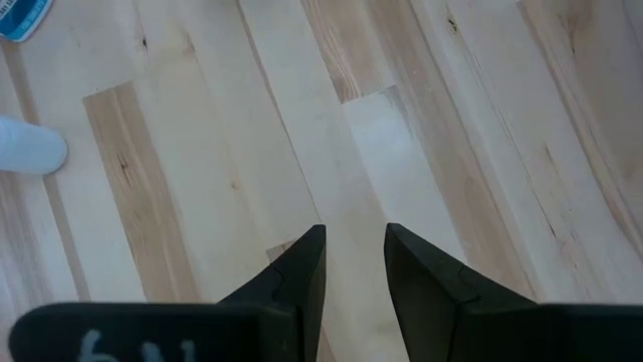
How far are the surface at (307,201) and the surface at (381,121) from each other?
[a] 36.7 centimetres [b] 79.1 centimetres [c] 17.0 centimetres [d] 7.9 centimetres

d

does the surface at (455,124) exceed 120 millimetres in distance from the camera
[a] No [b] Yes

b

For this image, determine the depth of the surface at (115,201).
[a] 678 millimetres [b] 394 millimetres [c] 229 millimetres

c

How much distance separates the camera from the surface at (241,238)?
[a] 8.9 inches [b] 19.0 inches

a

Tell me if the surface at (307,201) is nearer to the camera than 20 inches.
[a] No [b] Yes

b

